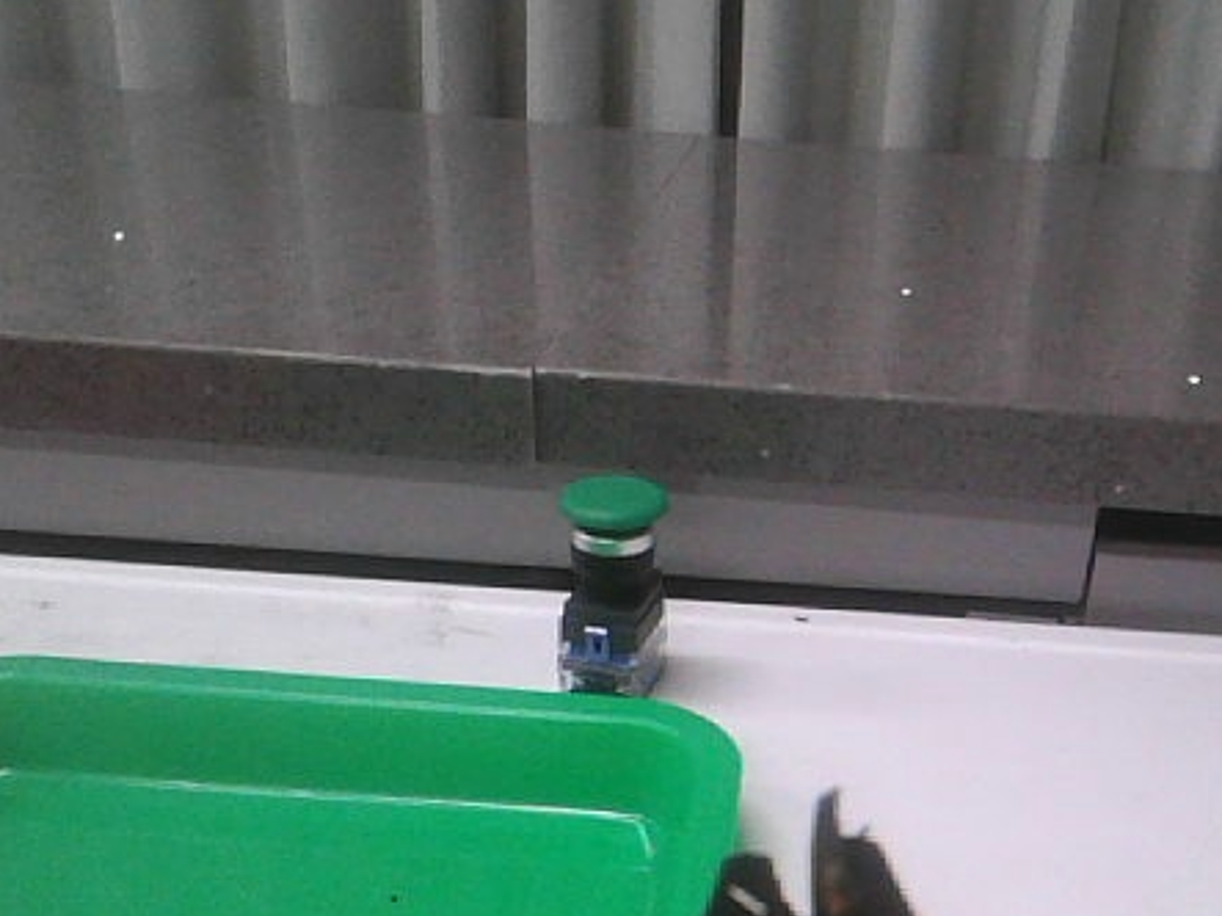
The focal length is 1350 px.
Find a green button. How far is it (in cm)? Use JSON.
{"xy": [597, 503], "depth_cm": 46.2}
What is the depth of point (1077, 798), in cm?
45.4
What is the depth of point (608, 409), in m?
0.523
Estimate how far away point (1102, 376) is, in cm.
55.9
